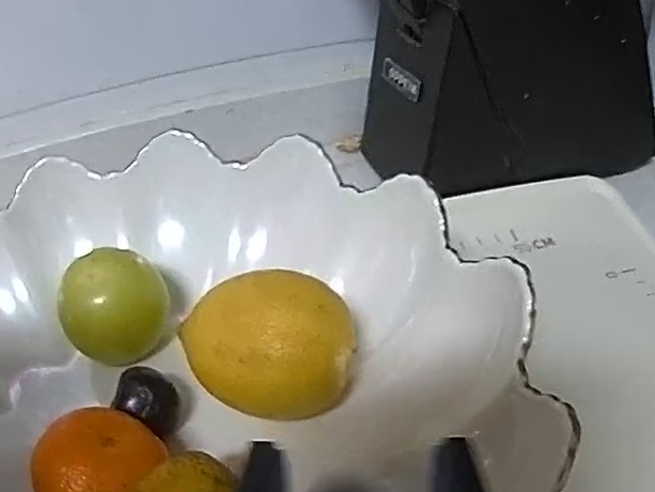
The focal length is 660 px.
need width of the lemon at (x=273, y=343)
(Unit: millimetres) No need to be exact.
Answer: 62
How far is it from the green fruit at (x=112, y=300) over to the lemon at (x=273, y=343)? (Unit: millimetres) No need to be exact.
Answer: 77
